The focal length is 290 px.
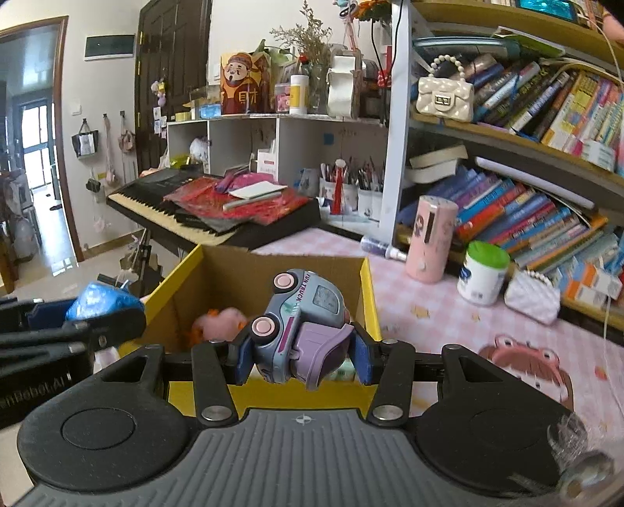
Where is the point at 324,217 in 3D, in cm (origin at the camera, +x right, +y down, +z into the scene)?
(6.9, -12.3, 85.9)

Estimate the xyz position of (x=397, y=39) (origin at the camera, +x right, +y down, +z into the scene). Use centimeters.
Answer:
(20.9, -47.7, 47.6)

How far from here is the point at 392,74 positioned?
519 millimetres

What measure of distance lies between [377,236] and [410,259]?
133mm

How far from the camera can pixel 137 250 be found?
1.400m

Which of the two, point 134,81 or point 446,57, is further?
point 134,81

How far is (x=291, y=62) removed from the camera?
0.916 m

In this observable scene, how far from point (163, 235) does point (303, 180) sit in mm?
479

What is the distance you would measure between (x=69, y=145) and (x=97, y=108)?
38.8 centimetres

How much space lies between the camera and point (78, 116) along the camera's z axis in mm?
1639

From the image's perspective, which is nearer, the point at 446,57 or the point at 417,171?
the point at 446,57

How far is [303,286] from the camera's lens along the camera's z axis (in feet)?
0.444

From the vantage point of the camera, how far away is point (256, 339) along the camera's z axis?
0.378ft

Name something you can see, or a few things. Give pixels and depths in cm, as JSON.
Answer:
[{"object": "yellow cardboard box", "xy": [273, 394], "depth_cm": 21.2}, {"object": "pink plush toy", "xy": [218, 322], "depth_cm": 35.6}]

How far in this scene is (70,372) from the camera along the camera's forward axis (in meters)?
0.073

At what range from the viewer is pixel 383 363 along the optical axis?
0.092m

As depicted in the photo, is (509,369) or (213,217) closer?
(509,369)

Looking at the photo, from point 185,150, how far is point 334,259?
1.292 m
